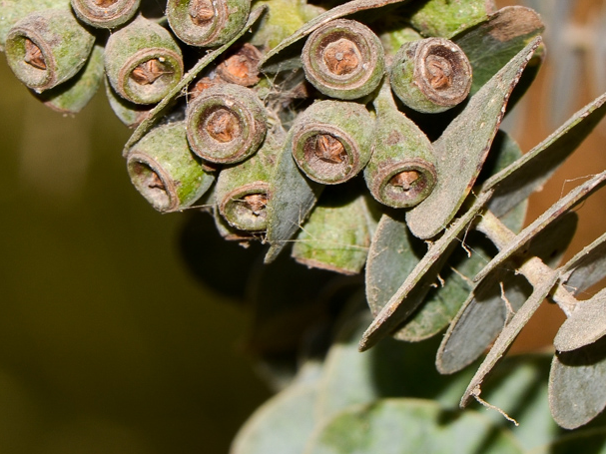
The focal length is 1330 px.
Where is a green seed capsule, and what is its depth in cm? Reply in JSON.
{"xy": [399, 159], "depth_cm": 12.8}
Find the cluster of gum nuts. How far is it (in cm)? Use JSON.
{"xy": [237, 85], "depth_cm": 13.5}
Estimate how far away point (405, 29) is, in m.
0.141
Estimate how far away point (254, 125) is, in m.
0.131
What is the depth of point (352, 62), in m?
0.129
